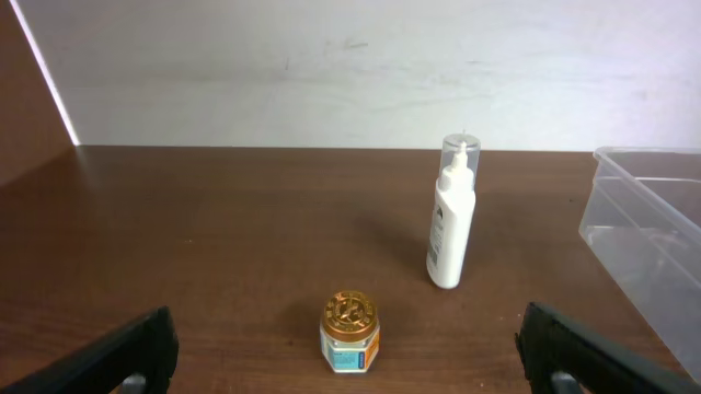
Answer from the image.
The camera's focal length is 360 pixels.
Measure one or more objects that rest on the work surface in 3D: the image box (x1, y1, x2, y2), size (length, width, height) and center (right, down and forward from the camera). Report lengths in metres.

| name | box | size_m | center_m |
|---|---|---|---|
| small jar with gold lid | [320, 291, 380, 373] | [0.041, 0.036, 0.051] | [0.000, 0.105, 0.268] |

